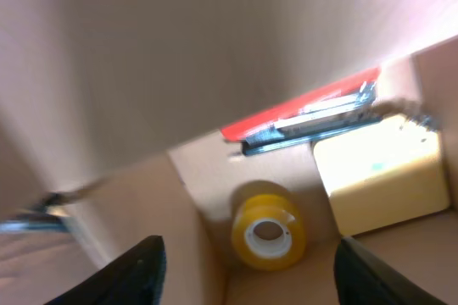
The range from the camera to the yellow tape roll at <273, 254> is 8 inches.
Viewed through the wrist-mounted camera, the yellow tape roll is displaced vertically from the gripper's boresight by 4 inches down.
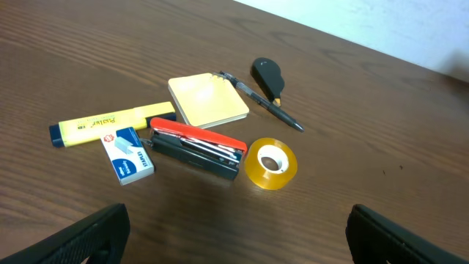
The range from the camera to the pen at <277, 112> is 13 inches.
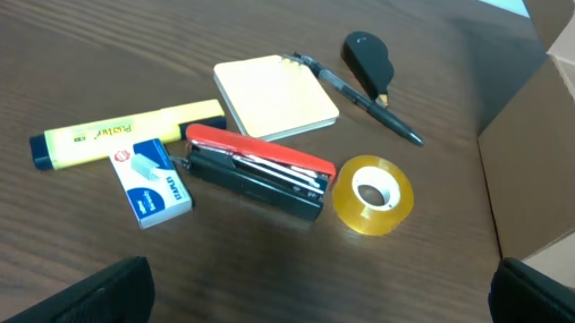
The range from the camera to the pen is 13 inches.
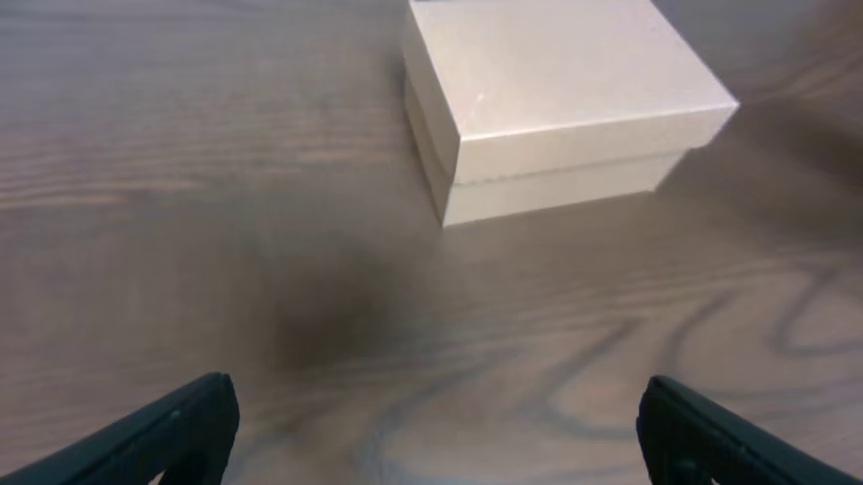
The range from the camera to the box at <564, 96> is 11 inches.
